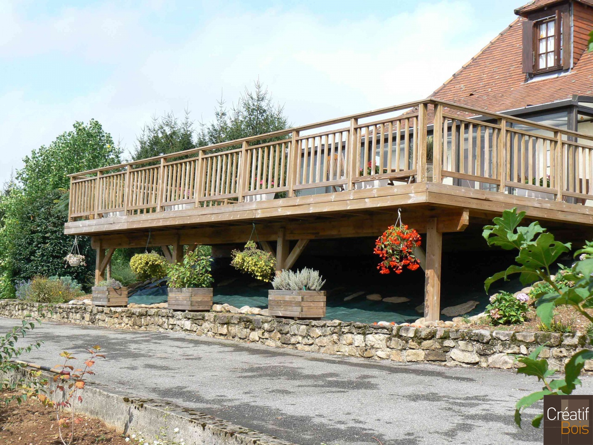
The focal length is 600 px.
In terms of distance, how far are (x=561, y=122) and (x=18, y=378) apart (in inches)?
442

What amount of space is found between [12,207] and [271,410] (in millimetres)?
20649

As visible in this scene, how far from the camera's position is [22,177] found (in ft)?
78.5

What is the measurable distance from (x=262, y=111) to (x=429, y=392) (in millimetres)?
19992

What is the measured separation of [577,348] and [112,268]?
755 inches

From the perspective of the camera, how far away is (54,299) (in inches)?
663

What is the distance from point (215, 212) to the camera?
1198 centimetres

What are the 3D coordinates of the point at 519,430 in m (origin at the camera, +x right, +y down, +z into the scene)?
(1.70, 1.58, 4.60)

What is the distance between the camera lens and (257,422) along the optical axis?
4852 mm

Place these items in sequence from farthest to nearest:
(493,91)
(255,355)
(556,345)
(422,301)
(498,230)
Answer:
1. (493,91)
2. (422,301)
3. (255,355)
4. (556,345)
5. (498,230)

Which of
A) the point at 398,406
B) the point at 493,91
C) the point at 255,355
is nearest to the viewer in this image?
the point at 398,406

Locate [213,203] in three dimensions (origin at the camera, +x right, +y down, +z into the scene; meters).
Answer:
(-1.91, -0.43, 13.91)

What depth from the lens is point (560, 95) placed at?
523 inches

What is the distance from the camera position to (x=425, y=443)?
4.24 metres

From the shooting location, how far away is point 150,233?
596 inches

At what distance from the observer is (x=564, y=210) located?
32.7ft

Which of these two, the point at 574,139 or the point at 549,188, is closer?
the point at 549,188

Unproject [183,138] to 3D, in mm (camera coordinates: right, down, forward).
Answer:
(-4924, -3670, 26406)

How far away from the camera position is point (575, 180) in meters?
10.7

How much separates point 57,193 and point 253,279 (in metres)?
10.3

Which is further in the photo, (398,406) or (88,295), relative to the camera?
(88,295)

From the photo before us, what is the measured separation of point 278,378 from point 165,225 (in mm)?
7004

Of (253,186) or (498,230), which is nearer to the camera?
(498,230)
